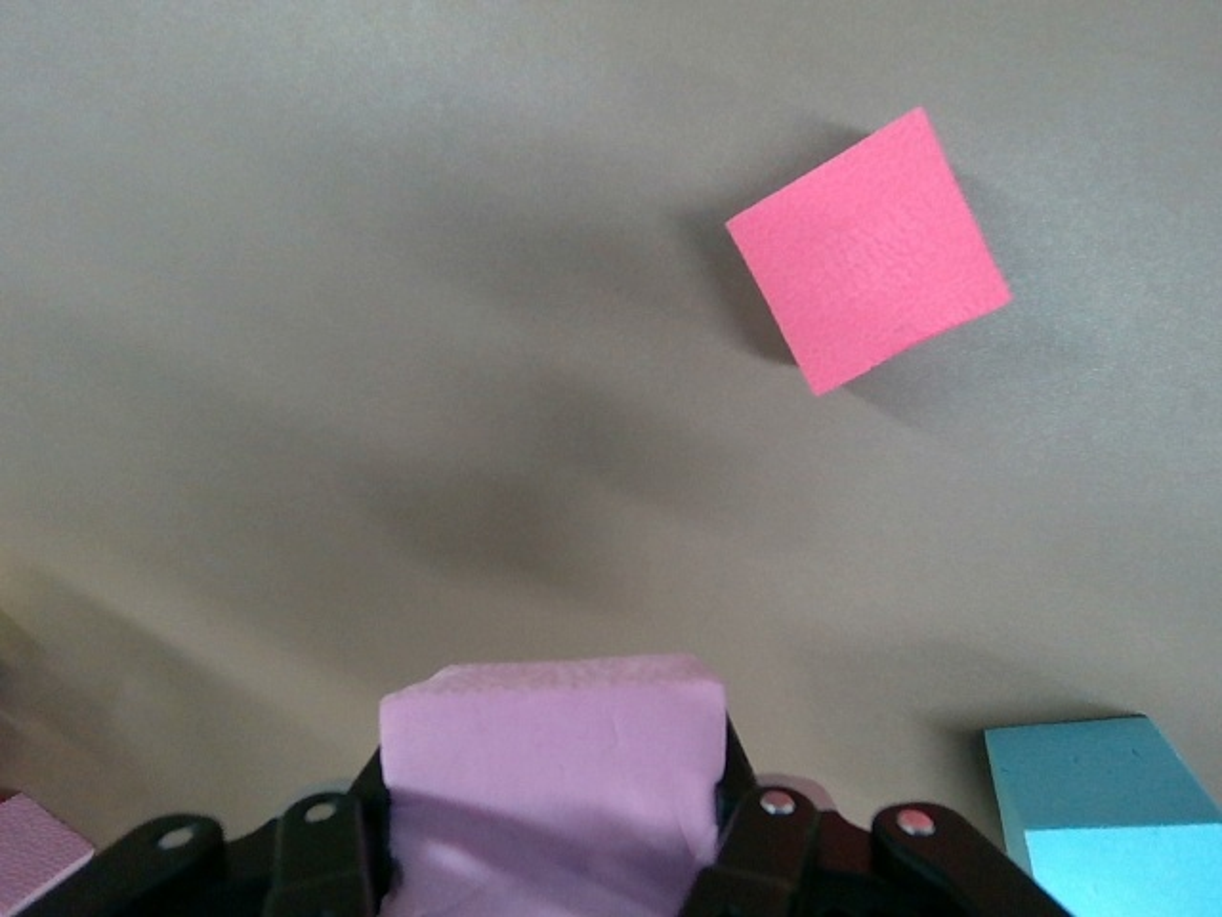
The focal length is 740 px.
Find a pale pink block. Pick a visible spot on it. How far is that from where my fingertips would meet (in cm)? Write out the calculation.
Where the fingertips would meet: pixel (566, 730), depth ≈ 16.4 cm
Pale pink block: pixel (867, 256), depth ≈ 20.9 cm
Forward = object depth - fingertip depth = 20.9 - 16.4 = 4.5 cm
Right of the fingertips ≈ 8.2 cm
Down from the fingertips ≈ -11.8 cm
Distance = √(forward² + right² + down²) = √(4.5² + 8.2² + (-11.8)²) = 15.1 cm
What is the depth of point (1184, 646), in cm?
26.9
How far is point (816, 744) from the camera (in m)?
0.316
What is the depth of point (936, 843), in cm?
10.0
